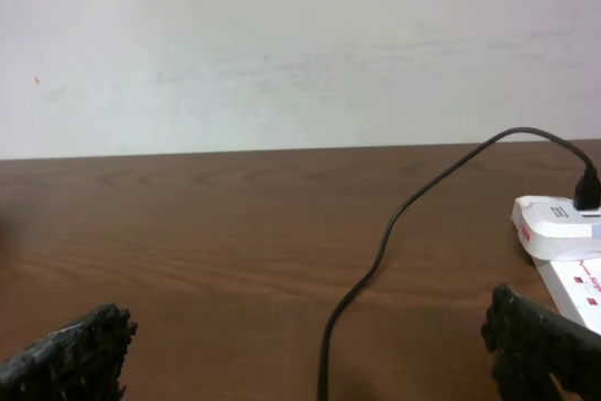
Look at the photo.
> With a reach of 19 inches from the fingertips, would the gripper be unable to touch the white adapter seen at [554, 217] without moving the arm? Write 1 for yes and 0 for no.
0
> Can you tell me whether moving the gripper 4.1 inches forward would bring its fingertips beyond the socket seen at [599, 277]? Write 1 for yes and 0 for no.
0
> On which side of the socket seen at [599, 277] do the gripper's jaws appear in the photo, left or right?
left
